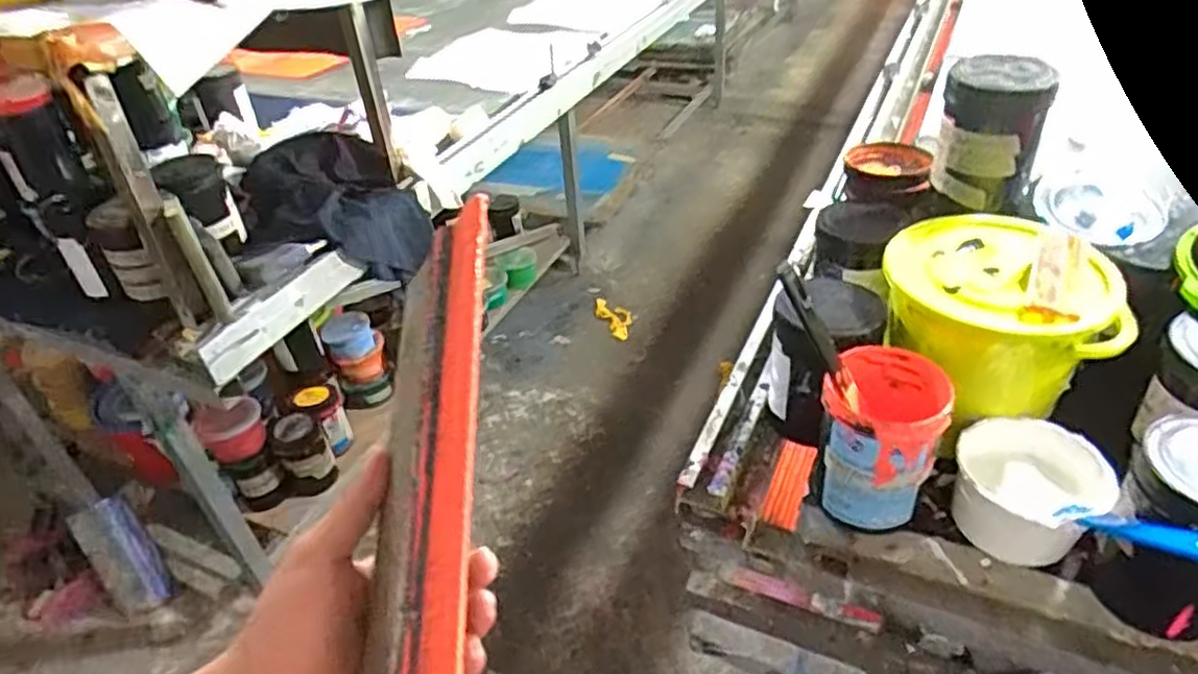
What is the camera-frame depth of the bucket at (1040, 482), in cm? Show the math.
Opposite edges: (952, 492), (1120, 492)
Actual span parallel to the image plane ~ 15.7 cm
Span in pixels = 1120 - 952 = 168 px
Focal length ~ 740 px
Depth = focal length * actual span / span in pixels = 740 * 15.7 / 168 = 69.2 cm
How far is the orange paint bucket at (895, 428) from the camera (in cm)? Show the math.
Opposite edges: (887, 346), (887, 531)
Actual span parallel to the image plane ~ 18.0 cm
Span in pixels = 531 - 346 = 185 px
Depth = focal length * actual span / span in pixels = 740 * 18.0 / 185 = 72.0 cm
